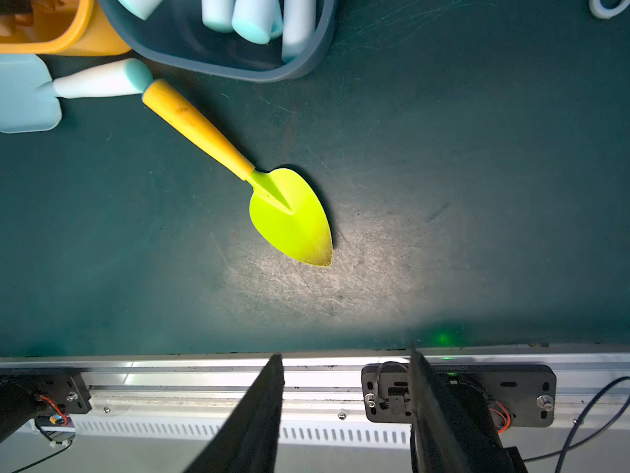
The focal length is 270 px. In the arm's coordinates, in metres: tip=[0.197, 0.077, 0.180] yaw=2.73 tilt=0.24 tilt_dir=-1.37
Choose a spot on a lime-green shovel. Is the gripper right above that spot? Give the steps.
Lime-green shovel: at (289, 219)
Where the gripper would land: (371, 229)
Gap right in the image ≈ -0.082 m
Gap up in the image ≈ 0.008 m
Image right, in the arm's axes = (cos(yaw), sin(yaw)) = (cos(2.73), sin(2.73)) = (-0.916, 0.400)
Image up, in the arm's axes = (-sin(yaw), cos(yaw)) = (-0.400, -0.916)
Move = gap right × image right + gap up × image up = -0.082 × (-0.916, 0.400) + 0.008 × (-0.400, -0.916) = (0.072, -0.040) m
Goal = tip + move = (0.197, 0.077) + (0.072, -0.040) = (0.269, 0.037) m
Length of the move = √(0.072² + (-0.040)²) = 0.082 m
Lined up (within 0.02 m)? 0.082 ≥ 0.02, so no
